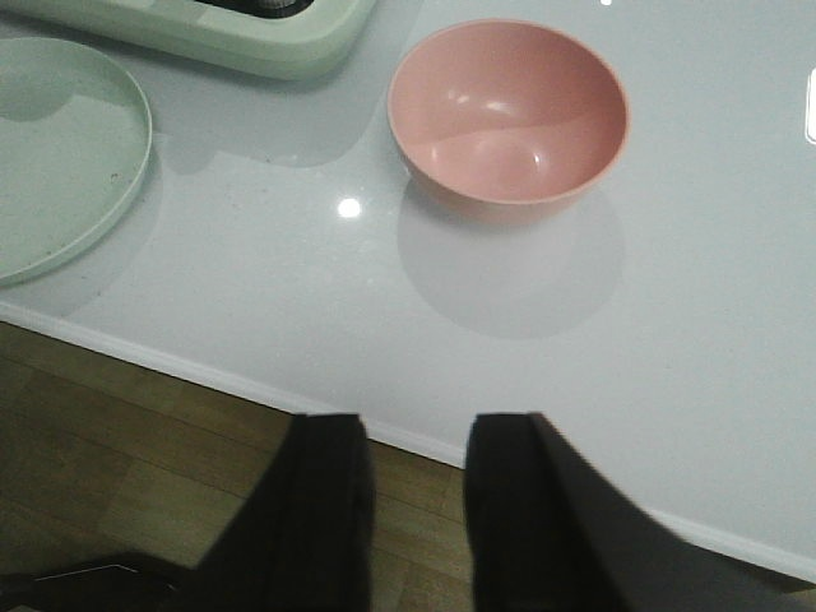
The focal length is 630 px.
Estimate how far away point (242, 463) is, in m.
1.107
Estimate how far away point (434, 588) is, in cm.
103.9
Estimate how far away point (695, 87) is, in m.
0.447
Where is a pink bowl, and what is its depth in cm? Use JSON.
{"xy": [508, 114], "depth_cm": 39.5}
